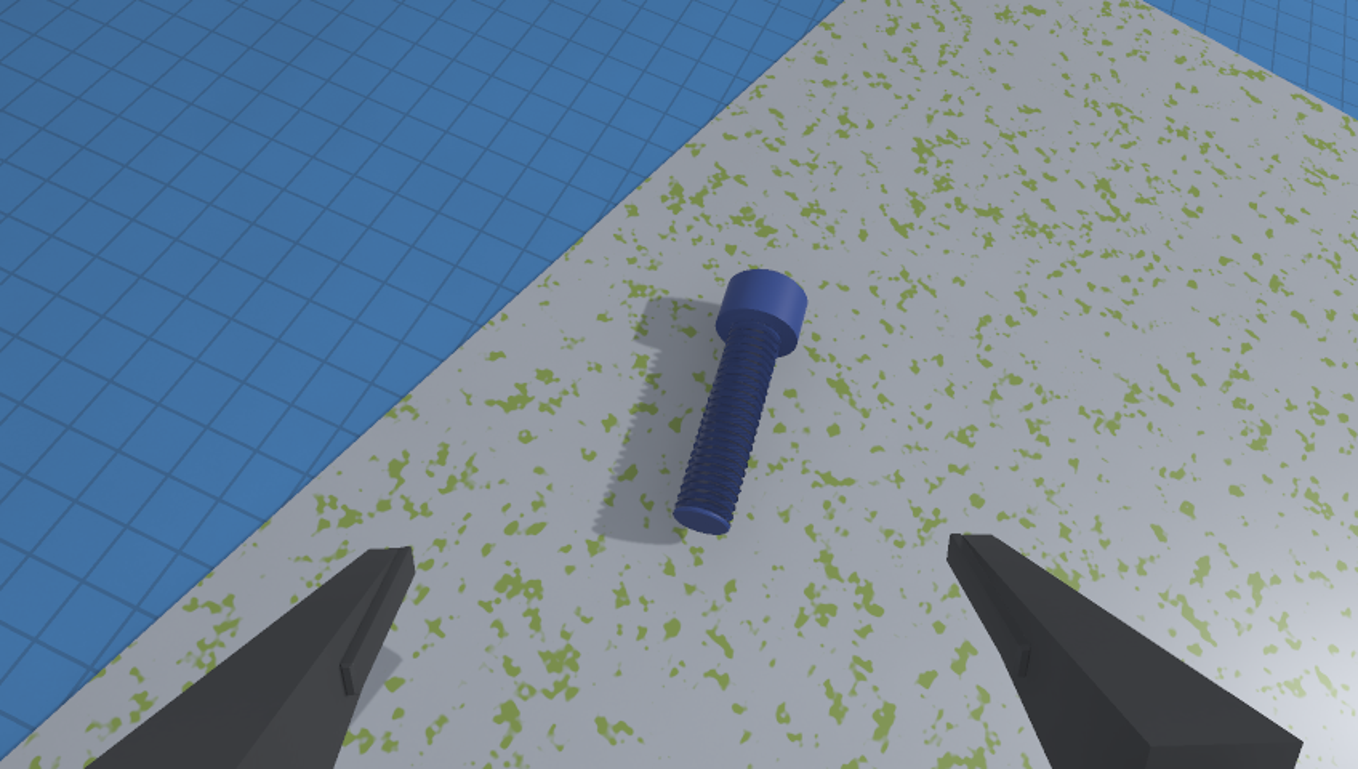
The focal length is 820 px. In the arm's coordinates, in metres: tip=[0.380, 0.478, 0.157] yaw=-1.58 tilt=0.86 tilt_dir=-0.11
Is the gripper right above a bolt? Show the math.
Bolt: at (739, 393)
Going straight down, the gripper lands at: (643, 637)
Offset right in the picture ≈ 0.025 m
Offset up in the picture ≈ 0.061 m
Picture right, in the arm's axes = (cos(yaw), sin(yaw)) = (cos(-1.58), sin(-1.58)) = (-0.009, -1.000)
Picture up, in the arm's axes = (-sin(yaw), cos(yaw)) = (1.000, -0.009)
Move = offset right × picture right + offset up × picture up = 0.025 × (-0.009, -1.000) + 0.061 × (1.000, -0.009) = (0.061, -0.026) m
Target = tip + move = (0.380, 0.478) + (0.061, -0.026) = (0.441, 0.452) m
Length of the move = √(0.061² + (-0.026)²) = 0.066 m
Lined up (within 0.02 m)? 0.066 ≥ 0.02, so no
